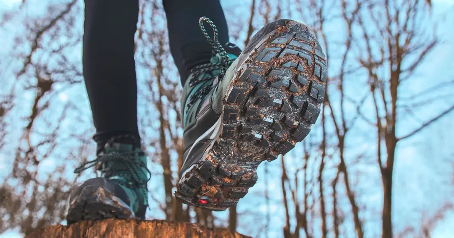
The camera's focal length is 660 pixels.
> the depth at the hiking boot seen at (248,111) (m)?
Looks like 0.722 meters.
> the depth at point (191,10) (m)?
Looks like 0.956 meters.
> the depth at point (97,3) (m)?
Looks like 0.902 meters.
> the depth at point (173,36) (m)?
Looks like 0.961 meters.
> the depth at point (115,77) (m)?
Looks like 0.915 meters.
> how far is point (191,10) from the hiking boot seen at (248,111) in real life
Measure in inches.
Around 11.3 inches.
